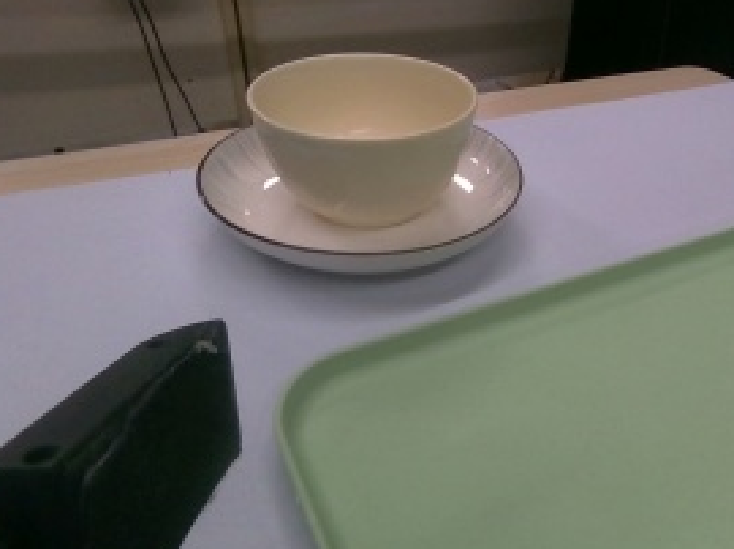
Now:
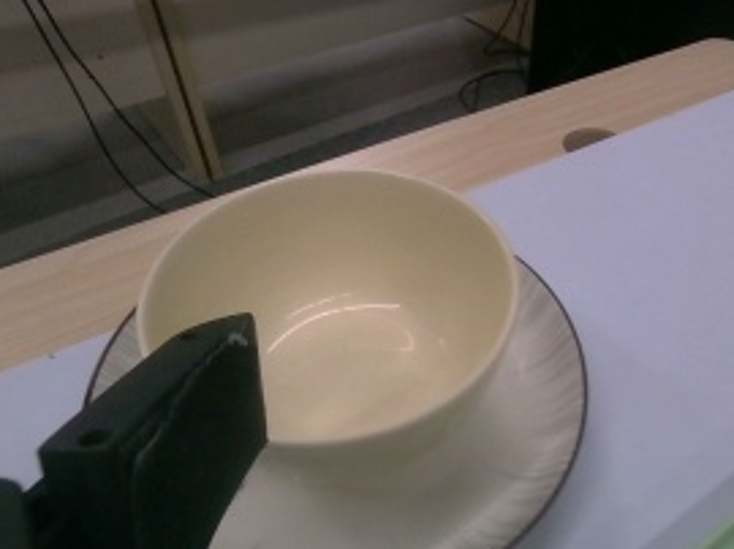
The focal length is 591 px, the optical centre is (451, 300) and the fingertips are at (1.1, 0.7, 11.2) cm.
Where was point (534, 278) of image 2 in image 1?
[498, 139]
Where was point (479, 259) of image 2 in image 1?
[456, 99]
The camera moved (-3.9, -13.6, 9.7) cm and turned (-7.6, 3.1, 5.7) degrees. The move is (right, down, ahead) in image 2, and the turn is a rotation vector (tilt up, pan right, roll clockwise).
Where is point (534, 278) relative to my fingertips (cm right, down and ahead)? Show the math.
Same point in image 1: (498, 139)
Lens distortion: small
Corrected for the turn = (498, 139) rotated by (7.6, -3.1, -5.7) degrees = (446, 49)
Shift in y = 49 − 278 = -229 px
Pixels from centre = 49 − 300 = -251 px
Depth = (focal length × move down − pixels from centre × move ahead) ÷ shift = (591 × (-13.6) − (-251) × 9.7) ÷ (-229) = (-8037.6 − (-2434.7)) ÷ (-229) = -5602.9 ÷ (-229) = 24.5 cm
Right of the camera = (x − centre x) × depth ÷ focal length = (534 − 451) × 24.5 ÷ 591 = 3.4 cm
Down from the camera = (y − centre y) × depth ÷ focal length = (278 − 300) × 24.5 ÷ 591 = -0.9 cm
From the fingertips = (right, down, depth) − fingertips = (3.4, -0.9, 24.5) − (1.1, 0.7, 11.2) = (2.3, -1.6, 13.3) cm
If I closed now, would that point be between the fingertips? no
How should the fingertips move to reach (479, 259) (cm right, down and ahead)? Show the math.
Same point in image 1: (456, 99)
Lens distortion: small
Corrected for the turn = (456, 99) rotated by (7.6, -3.1, -5.7) degrees = (398, 9)
Shift in y = 9 − 259 = -250 px
Pixels from centre = 9 − 300 = -291 px
Depth = (focal length × move down − pixels from centre × move ahead) ÷ shift = (591 × (-13.6) − (-291) × 9.7) ÷ (-250) = (-8037.6 − (-2822.7)) ÷ (-250) = -5214.9 ÷ (-250) = 20.9 cm
Right of the camera = (x − centre x) × depth ÷ focal length = (479 − 451) × 20.9 ÷ 591 = 1.0 cm
Down from the camera = (y − centre y) × depth ÷ focal length = (259 − 300) × 20.9 ÷ 591 = -1.4 cm
From the fingertips = (right, down, depth) − fingertips = (1.0, -1.4, 20.9) − (1.1, 0.7, 11.2) = (-0.1, -2.1, 9.7) cm
If I closed now, would that point be between the fingertips? no
